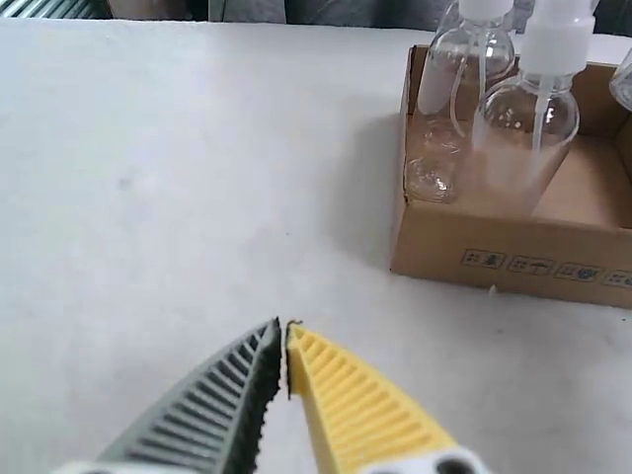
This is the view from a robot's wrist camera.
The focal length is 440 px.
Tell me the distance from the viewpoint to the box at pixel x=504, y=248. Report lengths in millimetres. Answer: About 209 mm from the camera.
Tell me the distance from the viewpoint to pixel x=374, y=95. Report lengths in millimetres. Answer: About 354 mm from the camera.
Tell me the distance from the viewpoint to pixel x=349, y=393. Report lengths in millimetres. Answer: About 99 mm from the camera.
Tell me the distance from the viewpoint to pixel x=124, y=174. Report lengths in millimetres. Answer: About 294 mm from the camera.
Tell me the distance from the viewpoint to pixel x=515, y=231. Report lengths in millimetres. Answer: About 200 mm from the camera.
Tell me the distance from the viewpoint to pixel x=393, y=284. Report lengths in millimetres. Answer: About 236 mm from the camera.
